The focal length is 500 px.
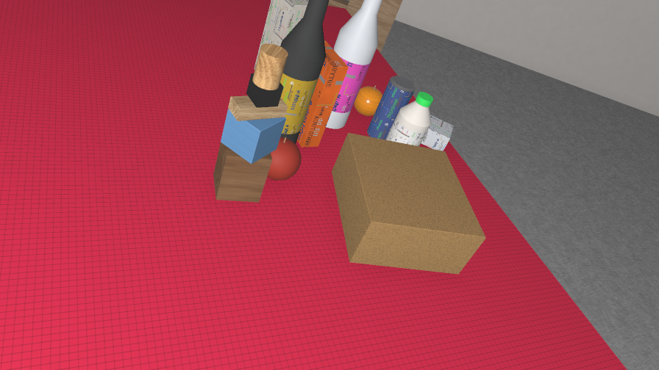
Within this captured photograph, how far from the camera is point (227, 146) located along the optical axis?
724 millimetres

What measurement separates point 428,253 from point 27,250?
541 millimetres

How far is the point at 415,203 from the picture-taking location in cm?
76.5

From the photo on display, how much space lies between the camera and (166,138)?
0.83 metres

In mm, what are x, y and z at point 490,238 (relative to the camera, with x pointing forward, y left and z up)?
(913, -293, -97)

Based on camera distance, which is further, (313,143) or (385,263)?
(313,143)

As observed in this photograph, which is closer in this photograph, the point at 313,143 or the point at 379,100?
the point at 313,143

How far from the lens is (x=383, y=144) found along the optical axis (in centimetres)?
86.1

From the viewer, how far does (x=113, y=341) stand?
555 mm

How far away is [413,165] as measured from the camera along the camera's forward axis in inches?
33.17

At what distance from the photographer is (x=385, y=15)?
2.63m

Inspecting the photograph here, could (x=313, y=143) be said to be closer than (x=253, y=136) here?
No

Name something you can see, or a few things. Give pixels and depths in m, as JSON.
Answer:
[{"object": "bottle", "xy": [412, 121], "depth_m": 0.922}, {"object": "box", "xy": [403, 206], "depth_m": 0.750}, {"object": "block", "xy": [251, 112], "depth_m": 0.680}]

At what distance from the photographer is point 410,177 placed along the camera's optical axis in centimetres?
81.4

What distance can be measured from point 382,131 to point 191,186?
0.42 meters

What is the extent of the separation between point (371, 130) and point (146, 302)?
1.914 ft

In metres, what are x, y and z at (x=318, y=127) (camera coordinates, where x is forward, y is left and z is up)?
(0.918, 0.021, 0.106)

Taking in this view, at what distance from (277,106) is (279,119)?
0.02 meters
